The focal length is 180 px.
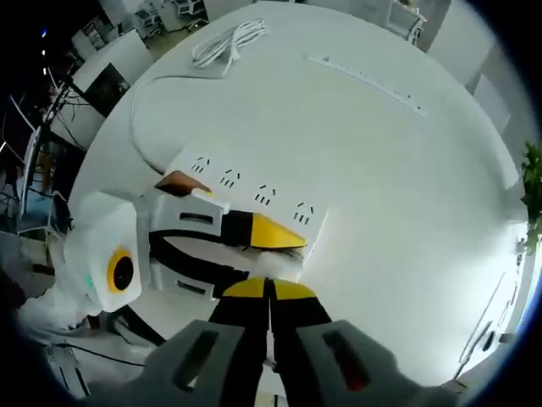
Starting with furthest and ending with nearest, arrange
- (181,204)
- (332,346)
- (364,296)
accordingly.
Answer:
(364,296)
(181,204)
(332,346)

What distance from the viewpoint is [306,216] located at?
18.0 cm

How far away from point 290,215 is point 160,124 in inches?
11.09

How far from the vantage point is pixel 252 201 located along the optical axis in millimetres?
185

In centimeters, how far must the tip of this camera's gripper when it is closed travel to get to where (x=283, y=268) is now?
0.6

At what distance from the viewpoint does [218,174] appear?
19.6cm

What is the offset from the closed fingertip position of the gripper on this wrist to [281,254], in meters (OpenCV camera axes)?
(-0.002, -0.015, 0.009)

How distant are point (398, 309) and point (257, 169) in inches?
11.01

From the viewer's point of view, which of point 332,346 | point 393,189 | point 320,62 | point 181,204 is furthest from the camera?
point 320,62

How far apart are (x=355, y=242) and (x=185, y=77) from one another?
1.455ft

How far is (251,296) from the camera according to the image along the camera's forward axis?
0.085 m

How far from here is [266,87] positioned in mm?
260

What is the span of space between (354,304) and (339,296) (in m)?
0.026

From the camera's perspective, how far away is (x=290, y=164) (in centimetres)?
22.4

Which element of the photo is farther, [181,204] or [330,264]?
[330,264]

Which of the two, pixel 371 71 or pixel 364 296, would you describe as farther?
pixel 371 71

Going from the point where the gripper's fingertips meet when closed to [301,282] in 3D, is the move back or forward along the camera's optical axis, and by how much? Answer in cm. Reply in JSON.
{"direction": "forward", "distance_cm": 6.3}

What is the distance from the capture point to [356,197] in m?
0.209

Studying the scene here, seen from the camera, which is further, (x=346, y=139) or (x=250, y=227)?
(x=346, y=139)

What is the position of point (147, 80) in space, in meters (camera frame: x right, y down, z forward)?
(-0.327, -0.325, 0.309)

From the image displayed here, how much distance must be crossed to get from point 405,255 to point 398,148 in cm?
16.3

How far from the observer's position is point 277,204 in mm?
183

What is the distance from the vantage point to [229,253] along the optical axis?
0.666 feet

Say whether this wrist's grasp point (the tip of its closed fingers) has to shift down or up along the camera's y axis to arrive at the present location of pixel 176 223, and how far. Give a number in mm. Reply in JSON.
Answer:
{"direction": "up", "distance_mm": 40}

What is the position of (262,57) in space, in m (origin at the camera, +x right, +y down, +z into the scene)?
(-0.015, -0.307, 0.286)

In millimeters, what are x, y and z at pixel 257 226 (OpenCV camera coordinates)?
(-9, 17, 128)

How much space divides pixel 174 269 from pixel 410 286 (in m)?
0.291
